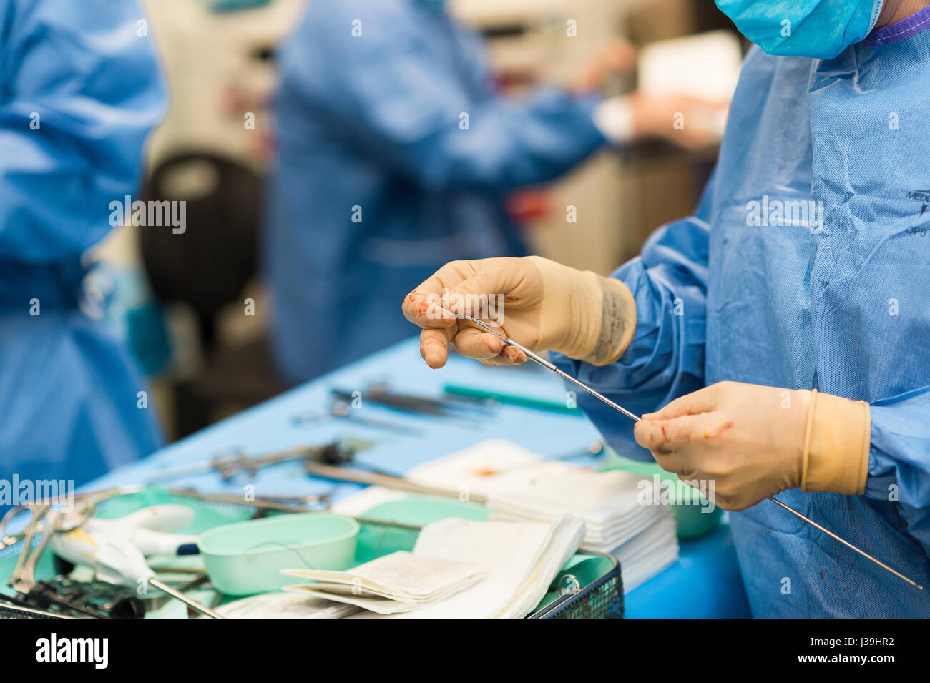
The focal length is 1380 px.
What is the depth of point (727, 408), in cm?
93.0
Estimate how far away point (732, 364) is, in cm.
109.4
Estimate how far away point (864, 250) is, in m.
0.967
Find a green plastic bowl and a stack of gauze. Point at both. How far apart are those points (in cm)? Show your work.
Green plastic bowl: at (276, 549), depth ≈ 107.5 cm
Stack of gauze: at (456, 573), depth ≈ 102.2 cm
Difference in the image plane ≈ 14.1 cm
Depth difference = 107.5 − 102.2 = 5.3 cm
Straight-line distance = √(difference in the image plane² + depth difference²) = √(14.1² + 5.3²) = 15.1 cm
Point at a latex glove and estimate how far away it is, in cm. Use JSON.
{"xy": [761, 441], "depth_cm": 92.2}
